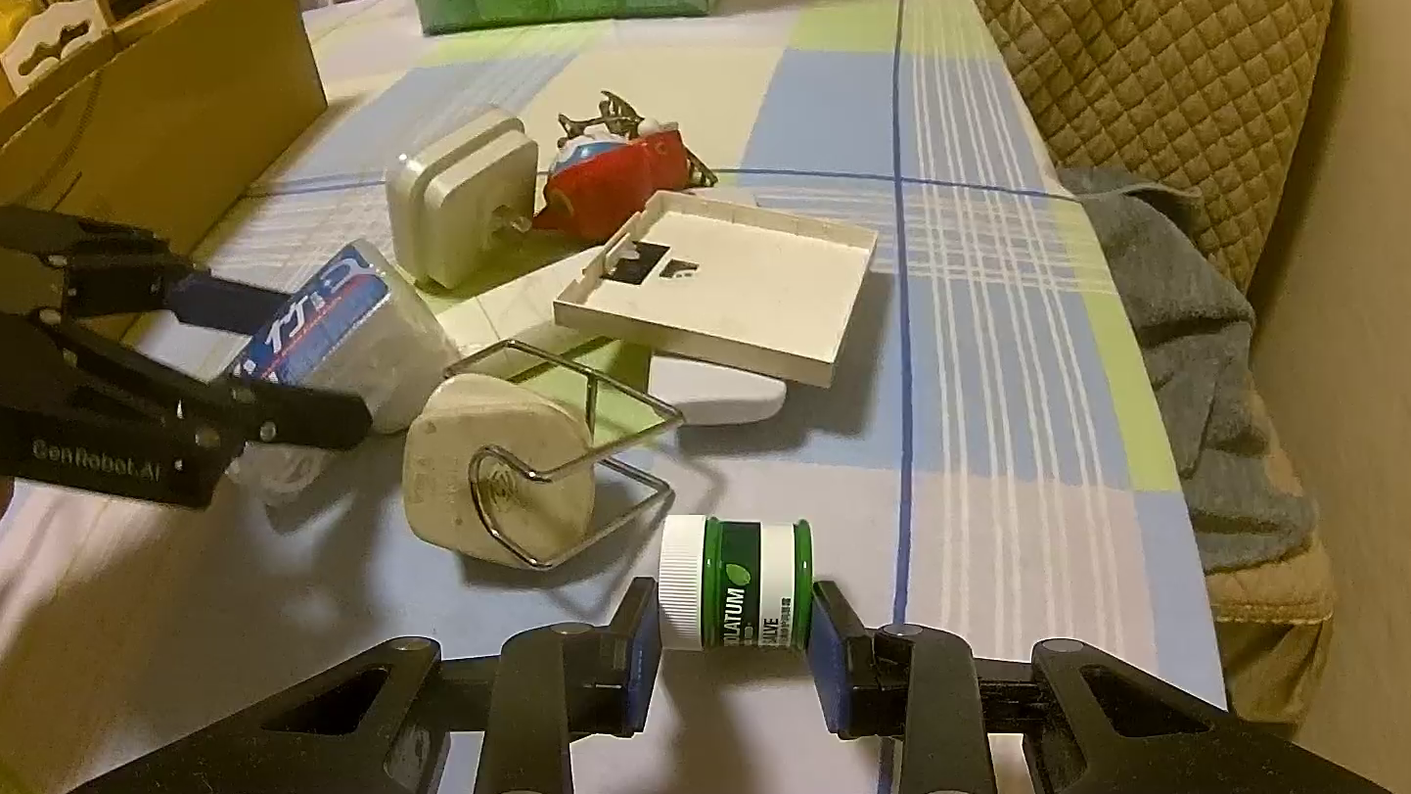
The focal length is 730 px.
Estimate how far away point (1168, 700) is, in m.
0.070
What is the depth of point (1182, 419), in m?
0.564
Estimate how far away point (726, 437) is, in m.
0.227
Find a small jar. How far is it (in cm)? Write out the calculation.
Position in the image: (733, 583)
Opposite edges: (735, 522), (735, 645)
Span in pixels = 645 - 522 = 123 px
True span: about 2.4 cm
Depth = focal length * true span / span in pixels = 730 * 2.4 / 123 = 14.2 cm
